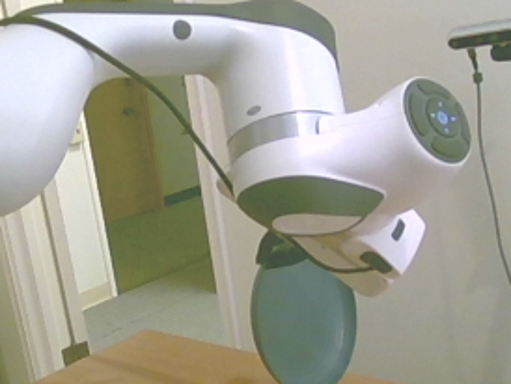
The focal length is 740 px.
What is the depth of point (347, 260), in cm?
71.4
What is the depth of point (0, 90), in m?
0.408
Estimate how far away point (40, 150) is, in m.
0.422
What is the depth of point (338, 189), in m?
0.524
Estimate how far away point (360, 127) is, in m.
0.520
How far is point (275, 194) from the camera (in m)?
0.519
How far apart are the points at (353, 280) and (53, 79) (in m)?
0.397
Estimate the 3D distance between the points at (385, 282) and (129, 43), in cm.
33.5
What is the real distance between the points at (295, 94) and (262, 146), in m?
0.046
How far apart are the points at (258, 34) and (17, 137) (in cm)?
20.9
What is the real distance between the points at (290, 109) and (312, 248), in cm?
23.1
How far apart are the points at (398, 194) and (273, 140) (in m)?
0.108
